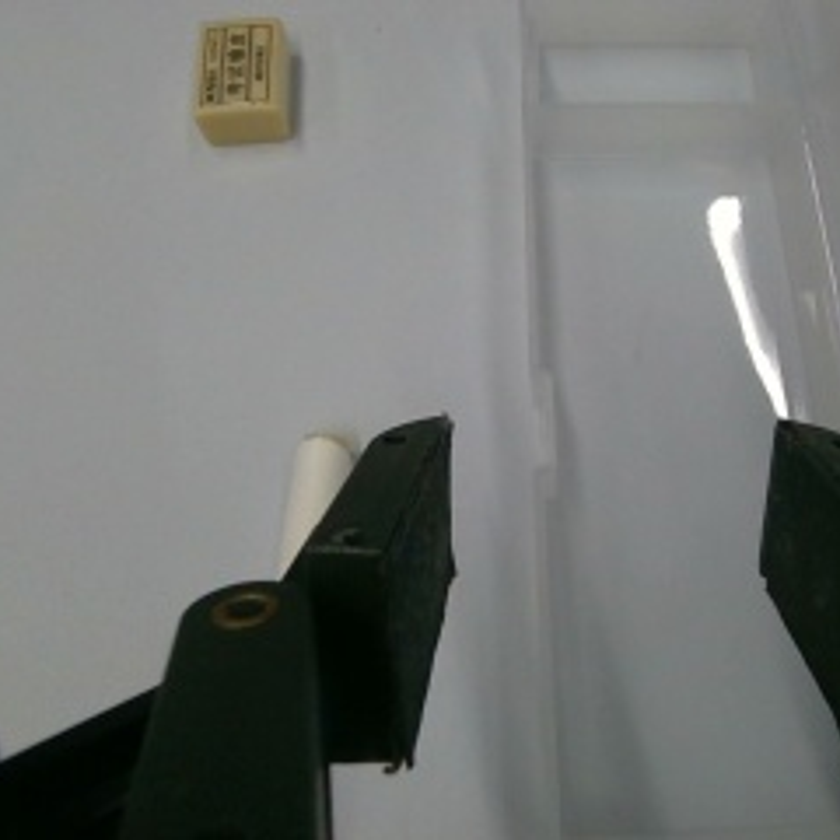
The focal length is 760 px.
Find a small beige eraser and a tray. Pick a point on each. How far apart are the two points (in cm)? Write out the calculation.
Small beige eraser: at (246, 82), depth ≈ 20.2 cm
Tray: at (652, 316), depth ≈ 19.3 cm
Offset across the image ≈ 12.4 cm
Depth offset = 20.2 - 19.3 = 0.9 cm
Straight-line distance = √(offset across the image² + depth offset²) = √(12.4² + 0.9²) = 12.4 cm
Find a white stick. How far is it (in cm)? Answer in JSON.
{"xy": [313, 484], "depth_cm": 16.5}
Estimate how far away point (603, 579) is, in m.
0.17
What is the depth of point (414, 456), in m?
0.09
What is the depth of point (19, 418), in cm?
18.1
